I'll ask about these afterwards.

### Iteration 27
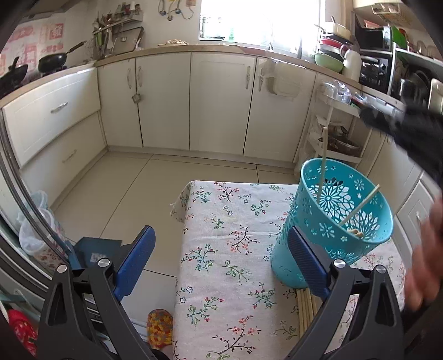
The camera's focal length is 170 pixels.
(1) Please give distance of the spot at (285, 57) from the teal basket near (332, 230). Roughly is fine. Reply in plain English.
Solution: I'd say 98cm.
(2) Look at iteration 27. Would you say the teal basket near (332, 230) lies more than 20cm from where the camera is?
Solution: No
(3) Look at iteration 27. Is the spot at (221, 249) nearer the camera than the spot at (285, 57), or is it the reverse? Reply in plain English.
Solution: Pretty sure it's the spot at (221, 249).

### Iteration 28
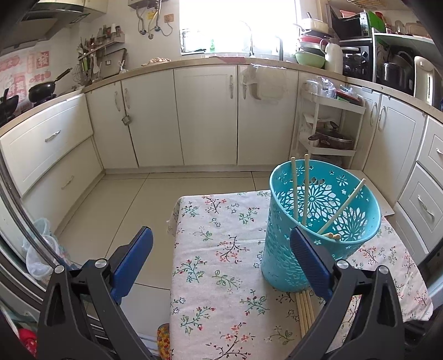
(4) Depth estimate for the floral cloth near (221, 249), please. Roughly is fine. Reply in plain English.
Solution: 27cm.
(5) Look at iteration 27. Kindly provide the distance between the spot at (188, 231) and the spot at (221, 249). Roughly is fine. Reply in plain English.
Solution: Around 6cm, point to point.
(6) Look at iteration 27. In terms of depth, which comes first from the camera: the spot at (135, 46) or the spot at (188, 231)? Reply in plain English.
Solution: Pretty sure it's the spot at (188, 231).
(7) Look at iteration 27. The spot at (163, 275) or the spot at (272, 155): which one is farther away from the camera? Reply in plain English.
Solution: Looks like the spot at (272, 155).
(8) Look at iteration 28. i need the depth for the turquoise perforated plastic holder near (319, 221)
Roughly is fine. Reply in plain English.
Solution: Depth: 22cm.
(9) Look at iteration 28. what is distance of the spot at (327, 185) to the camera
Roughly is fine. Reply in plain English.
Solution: Depth: 20cm.
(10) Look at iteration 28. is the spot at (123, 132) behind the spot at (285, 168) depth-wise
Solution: Yes
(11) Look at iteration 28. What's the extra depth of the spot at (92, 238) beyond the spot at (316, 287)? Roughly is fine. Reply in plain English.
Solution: That's about 66cm.
